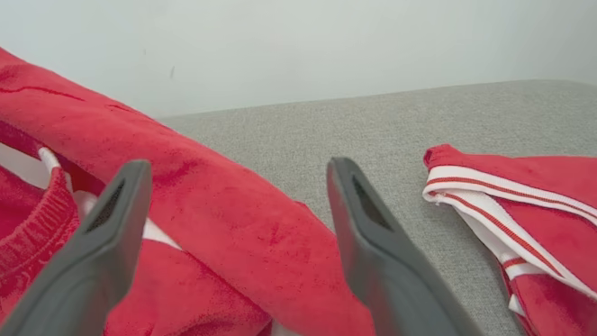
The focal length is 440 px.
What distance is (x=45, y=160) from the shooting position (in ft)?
0.700

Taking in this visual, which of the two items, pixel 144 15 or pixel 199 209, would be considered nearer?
pixel 199 209

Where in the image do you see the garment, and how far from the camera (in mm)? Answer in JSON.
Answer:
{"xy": [56, 108], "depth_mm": 210}

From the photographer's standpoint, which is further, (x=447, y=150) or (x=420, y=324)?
(x=447, y=150)

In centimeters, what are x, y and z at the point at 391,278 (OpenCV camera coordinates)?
(1.6, 1.9, 7.8)

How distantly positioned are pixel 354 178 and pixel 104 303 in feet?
0.194

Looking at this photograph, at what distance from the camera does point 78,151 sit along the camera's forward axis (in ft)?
0.690

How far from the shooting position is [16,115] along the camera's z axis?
20.3cm

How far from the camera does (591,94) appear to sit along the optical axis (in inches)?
18.73

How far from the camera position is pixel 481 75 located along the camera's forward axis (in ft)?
2.157

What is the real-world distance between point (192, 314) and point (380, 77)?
1.739ft

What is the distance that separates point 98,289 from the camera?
76 mm

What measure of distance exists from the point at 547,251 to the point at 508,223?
2.3cm

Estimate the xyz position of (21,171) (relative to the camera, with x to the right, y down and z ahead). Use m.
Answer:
(-0.148, 0.002, 0.221)

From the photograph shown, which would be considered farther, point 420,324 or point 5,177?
point 5,177

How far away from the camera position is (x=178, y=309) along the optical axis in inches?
7.54

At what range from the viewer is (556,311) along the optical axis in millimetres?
209

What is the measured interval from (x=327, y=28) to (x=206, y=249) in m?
0.480
